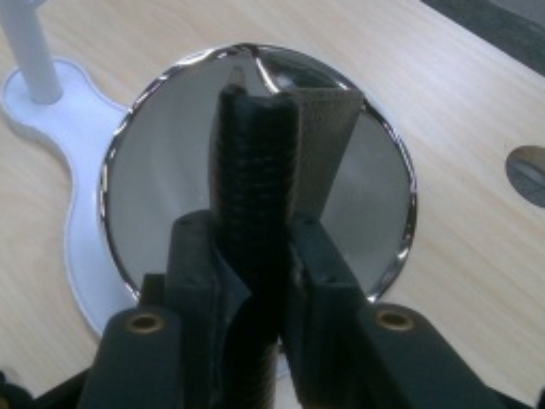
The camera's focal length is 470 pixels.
depth gap the spot at (x=537, y=185) vs the spot at (x=13, y=339) - 10.8 cm
the spot at (x=231, y=20) vs the spot at (x=325, y=305) depth delta - 27.2 cm
the spot at (x=272, y=202) camera range - 8.9 cm
deeper object, the spot at (x=302, y=285) vs the spot at (x=84, y=191) - the spot at (x=84, y=191)
